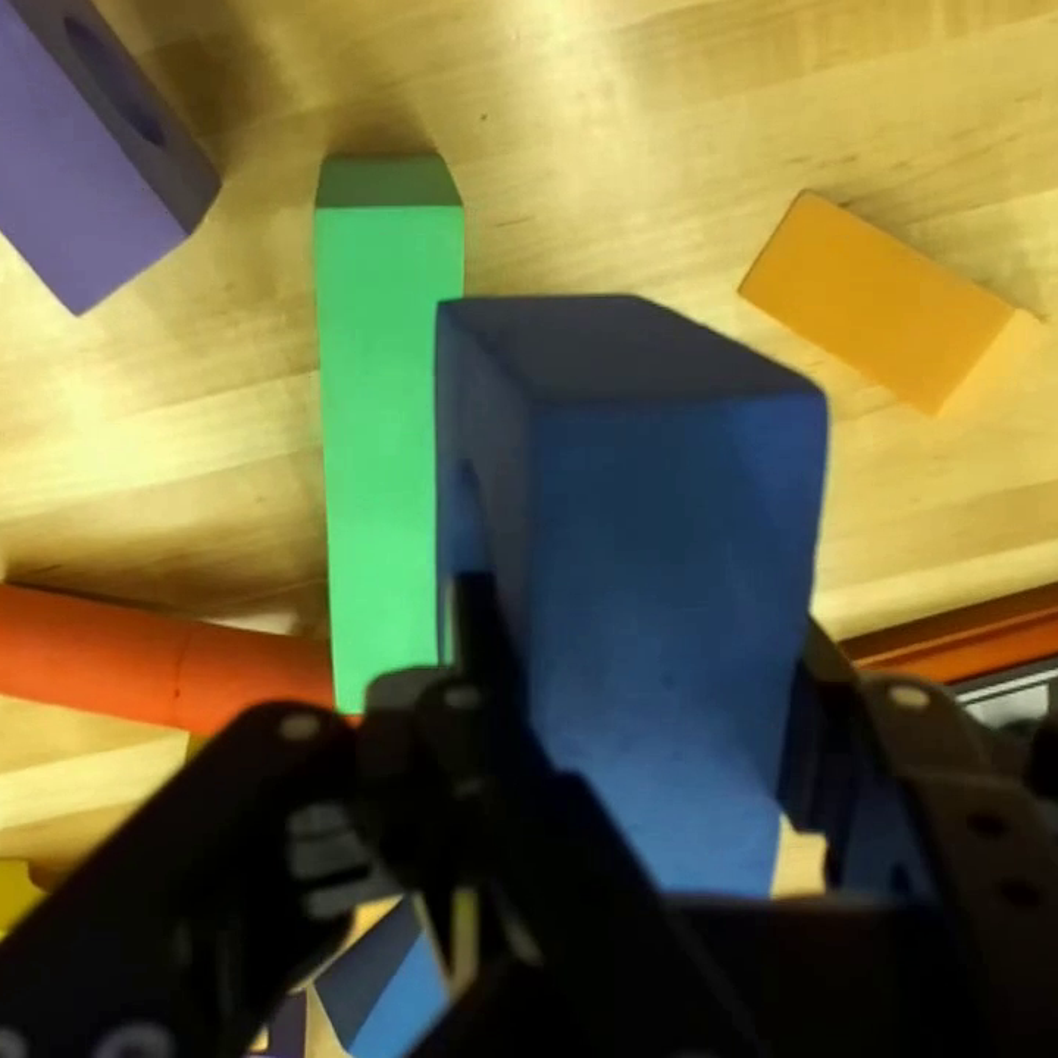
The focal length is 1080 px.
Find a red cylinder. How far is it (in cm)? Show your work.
Location: (132, 654)
Edge pixels: (134, 721), (152, 611)
Size in pixels = sqrt((152 - 134)**2 + (721 - 611)**2) = 111 px
Actual size ~ 3.7 cm
Distance from the camera = focal length * actual size / size in pixels = 1080 * 3.7 / 111 = 36.0 cm
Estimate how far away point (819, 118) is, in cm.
32.6
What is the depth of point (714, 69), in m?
0.318
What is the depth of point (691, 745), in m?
0.140
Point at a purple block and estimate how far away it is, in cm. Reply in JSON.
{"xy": [30, 153], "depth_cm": 24.7}
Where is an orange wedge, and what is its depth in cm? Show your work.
Location: (873, 303)
Edge pixels: (763, 246), (1005, 378)
Size in pixels = sqrt((1005 - 763)**2 + (378 - 246)**2) = 276 px
Actual size ~ 8.2 cm
Distance from the camera = focal length * actual size / size in pixels = 1080 * 8.2 / 276 = 32.1 cm
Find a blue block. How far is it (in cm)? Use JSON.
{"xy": [669, 559], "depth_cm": 13.2}
